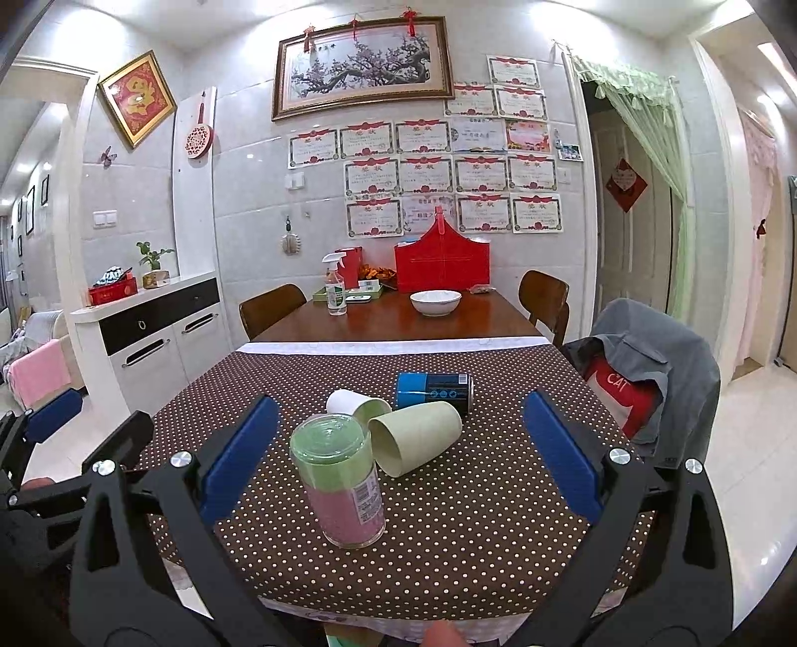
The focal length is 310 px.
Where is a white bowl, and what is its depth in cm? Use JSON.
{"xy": [436, 303], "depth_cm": 94.3}
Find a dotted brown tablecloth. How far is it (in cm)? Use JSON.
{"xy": [473, 523], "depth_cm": 25.4}
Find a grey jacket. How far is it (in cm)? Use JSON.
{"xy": [648, 369], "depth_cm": 52.8}
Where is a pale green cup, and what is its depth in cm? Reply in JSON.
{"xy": [416, 438], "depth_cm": 32.2}
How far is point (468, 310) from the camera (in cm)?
101.5
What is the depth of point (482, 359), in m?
0.642
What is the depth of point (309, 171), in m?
1.429
